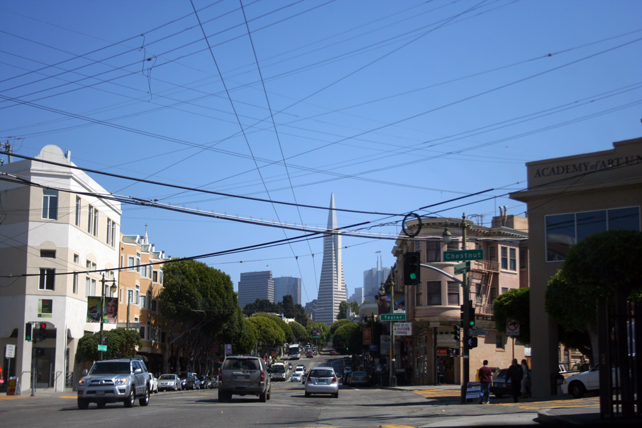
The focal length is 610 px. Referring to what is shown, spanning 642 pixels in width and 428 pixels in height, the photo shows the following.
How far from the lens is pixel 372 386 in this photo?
5622 centimetres

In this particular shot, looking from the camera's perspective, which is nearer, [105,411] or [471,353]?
[105,411]

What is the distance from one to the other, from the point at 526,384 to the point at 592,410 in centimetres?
1446

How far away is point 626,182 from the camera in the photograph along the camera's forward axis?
25703 millimetres

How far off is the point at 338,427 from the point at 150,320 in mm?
53436

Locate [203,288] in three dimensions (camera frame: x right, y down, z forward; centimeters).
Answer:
(-1219, 773, 6316)

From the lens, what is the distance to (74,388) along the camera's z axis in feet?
150

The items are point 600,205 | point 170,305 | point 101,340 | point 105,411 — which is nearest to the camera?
point 105,411

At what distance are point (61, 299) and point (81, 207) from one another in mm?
7426

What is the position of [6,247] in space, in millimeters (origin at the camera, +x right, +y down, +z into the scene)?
(-22353, 2407, 43312)

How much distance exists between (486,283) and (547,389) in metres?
22.1

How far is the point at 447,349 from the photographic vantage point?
157 ft

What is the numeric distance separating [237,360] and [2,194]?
96.6 ft

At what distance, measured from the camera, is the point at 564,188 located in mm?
27469

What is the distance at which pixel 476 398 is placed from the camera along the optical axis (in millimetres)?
23375

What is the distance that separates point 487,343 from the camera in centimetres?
4900

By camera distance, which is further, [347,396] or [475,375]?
[475,375]

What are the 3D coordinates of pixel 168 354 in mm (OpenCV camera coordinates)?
(-16492, 15239, 65812)

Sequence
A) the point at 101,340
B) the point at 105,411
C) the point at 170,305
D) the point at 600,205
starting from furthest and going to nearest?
the point at 170,305 > the point at 101,340 > the point at 600,205 > the point at 105,411

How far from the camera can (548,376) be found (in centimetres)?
2750

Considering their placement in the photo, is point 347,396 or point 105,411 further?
point 347,396

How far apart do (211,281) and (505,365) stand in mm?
30770

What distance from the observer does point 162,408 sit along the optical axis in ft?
66.4
